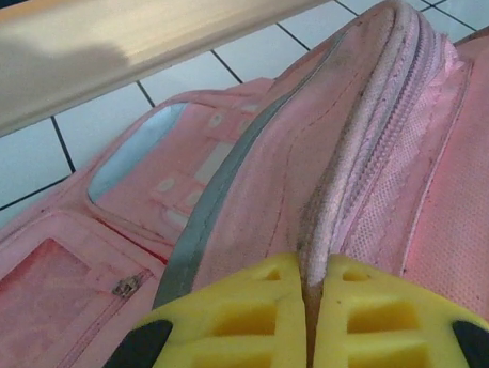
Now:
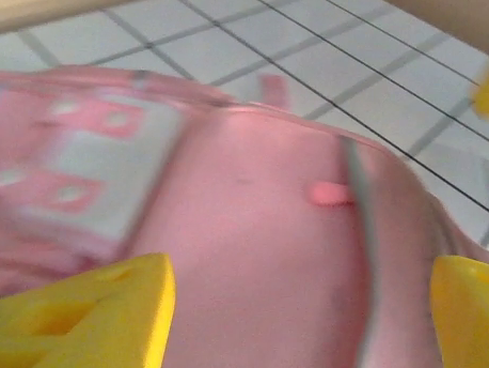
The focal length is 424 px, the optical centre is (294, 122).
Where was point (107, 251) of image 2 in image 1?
hidden
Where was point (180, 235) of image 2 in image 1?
hidden
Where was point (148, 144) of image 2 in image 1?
hidden
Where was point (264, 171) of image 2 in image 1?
hidden
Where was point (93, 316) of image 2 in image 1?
on the gripper
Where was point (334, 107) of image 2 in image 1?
out of view
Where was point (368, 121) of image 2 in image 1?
out of view
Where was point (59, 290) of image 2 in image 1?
on the gripper
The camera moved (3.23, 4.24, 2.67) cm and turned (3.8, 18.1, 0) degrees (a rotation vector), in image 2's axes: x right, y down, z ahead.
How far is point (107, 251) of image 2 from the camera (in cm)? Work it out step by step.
Same point in image 1: hidden, so can't triangulate
Depth: about 20.0 cm
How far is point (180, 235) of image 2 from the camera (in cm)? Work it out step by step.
Same point in image 1: hidden, so can't triangulate
Depth: about 20.1 cm
